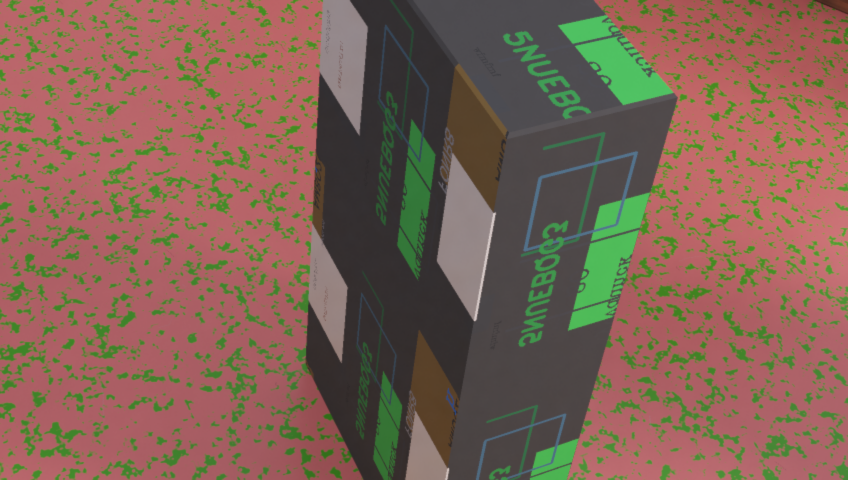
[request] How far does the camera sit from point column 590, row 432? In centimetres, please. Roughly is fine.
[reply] About 43 cm.
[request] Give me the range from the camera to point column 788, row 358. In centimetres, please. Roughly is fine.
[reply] About 46 cm.
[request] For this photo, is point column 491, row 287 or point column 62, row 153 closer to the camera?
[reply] Point column 491, row 287.
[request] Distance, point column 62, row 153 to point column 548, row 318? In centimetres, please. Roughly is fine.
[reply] About 25 cm.
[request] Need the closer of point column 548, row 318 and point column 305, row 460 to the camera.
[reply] Point column 548, row 318.
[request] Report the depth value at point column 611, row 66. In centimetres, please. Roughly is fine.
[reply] About 28 cm.
